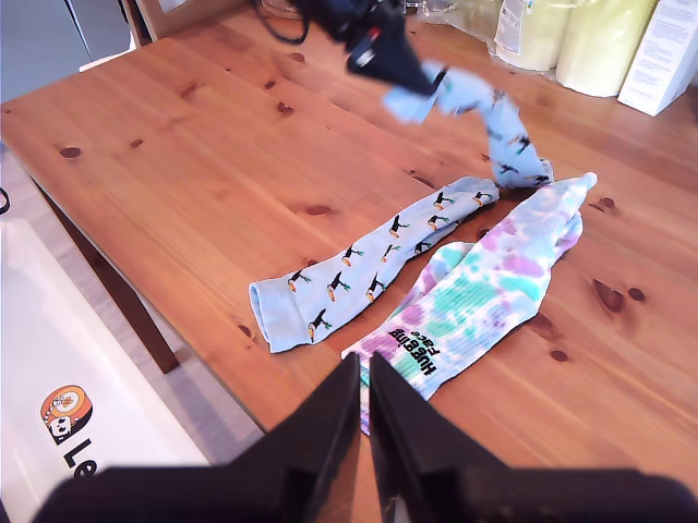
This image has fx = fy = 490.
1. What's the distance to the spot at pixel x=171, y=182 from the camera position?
about 60.3 centimetres
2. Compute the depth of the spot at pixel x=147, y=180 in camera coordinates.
about 60.8 centimetres
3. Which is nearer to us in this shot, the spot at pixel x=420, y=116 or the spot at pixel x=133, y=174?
the spot at pixel x=420, y=116
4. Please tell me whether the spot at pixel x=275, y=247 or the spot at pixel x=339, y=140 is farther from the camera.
the spot at pixel x=339, y=140
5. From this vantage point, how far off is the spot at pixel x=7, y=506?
about 34.1 centimetres
